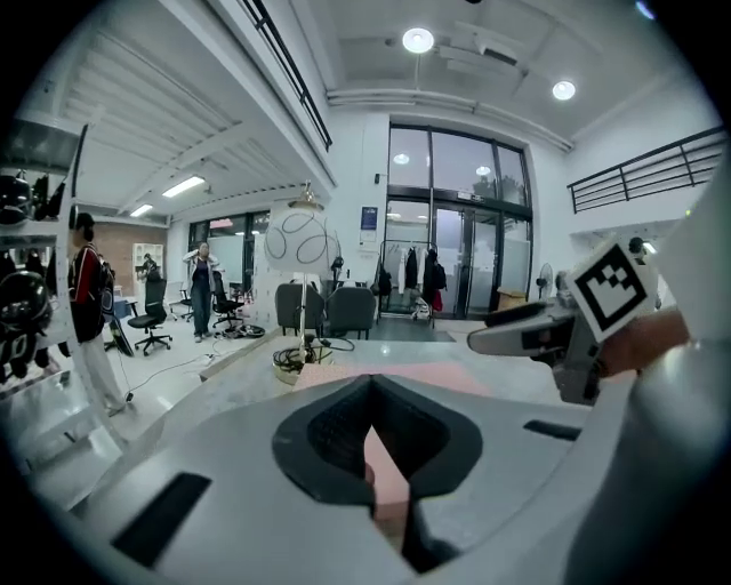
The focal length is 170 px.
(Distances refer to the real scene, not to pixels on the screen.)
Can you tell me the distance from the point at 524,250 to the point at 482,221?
1.344 metres

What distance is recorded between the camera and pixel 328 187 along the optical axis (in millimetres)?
2841

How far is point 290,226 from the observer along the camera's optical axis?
0.786 feet

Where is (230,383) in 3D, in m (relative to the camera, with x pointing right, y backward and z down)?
(-0.291, -0.283, 0.200)

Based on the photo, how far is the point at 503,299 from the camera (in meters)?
3.075

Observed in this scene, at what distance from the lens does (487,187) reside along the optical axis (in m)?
3.129

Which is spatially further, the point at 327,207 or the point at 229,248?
the point at 229,248

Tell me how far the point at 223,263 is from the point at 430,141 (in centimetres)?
594.9

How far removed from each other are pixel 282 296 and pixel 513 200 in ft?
16.539

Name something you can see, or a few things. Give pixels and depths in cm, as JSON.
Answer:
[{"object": "slab", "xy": [425, 376], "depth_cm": 28.8}]

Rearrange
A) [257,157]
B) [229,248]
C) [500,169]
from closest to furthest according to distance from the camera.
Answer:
[257,157] < [500,169] < [229,248]

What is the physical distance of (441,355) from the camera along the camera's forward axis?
480 mm

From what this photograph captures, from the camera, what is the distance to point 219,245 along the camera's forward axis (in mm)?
3765

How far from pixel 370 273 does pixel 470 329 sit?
2.174 metres

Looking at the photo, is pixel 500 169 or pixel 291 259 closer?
pixel 291 259

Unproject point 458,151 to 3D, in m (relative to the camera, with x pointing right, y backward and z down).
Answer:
(2.111, -3.079, -3.200)

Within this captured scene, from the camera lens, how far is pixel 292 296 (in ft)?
4.519

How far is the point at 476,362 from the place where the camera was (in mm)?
432
